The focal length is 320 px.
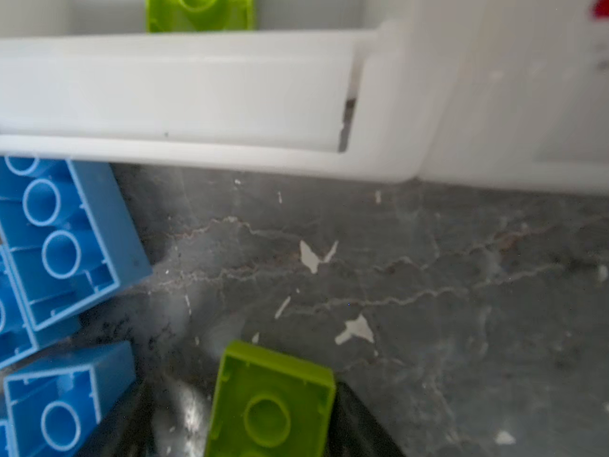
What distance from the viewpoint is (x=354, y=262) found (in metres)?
0.102

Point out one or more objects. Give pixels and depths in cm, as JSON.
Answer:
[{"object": "small lime-green brick", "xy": [267, 422], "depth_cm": 8.7}]

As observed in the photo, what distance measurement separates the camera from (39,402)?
8.4 cm

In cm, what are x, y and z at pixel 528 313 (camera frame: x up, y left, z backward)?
(-2.1, -5.9, -10.2)

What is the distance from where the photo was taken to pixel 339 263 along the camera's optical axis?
10.2 centimetres

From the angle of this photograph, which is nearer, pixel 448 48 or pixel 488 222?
pixel 448 48

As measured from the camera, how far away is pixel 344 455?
0.277 ft

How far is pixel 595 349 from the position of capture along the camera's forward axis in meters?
0.102

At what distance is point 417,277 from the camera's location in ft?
0.335

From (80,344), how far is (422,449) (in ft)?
0.377

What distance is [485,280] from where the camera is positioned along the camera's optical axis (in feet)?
0.334

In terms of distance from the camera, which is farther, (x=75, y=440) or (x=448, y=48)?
(x=75, y=440)

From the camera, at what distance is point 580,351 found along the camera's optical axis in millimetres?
102

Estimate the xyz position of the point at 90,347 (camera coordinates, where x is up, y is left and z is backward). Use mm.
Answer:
(-39, 75, -101)

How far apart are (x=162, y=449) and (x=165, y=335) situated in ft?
0.119

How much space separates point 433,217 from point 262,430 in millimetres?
74

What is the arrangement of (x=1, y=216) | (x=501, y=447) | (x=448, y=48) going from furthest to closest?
(x=501, y=447), (x=1, y=216), (x=448, y=48)

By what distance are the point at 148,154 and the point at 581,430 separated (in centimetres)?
13.1
